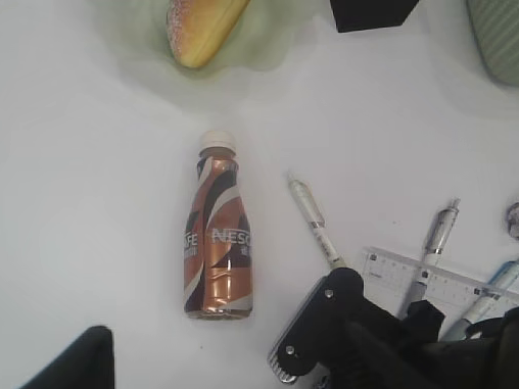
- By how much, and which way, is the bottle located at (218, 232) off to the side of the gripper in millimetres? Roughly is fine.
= left: 2
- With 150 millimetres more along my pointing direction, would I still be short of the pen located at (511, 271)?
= Yes.
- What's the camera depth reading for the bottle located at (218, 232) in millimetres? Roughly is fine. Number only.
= 407
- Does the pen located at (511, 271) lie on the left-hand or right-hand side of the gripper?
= right
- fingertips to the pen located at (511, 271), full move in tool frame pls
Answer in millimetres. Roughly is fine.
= right: 272, down: 134, forward: 329
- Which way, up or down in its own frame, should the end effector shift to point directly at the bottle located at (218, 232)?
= down
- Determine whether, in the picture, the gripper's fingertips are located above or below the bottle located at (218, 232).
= Below.
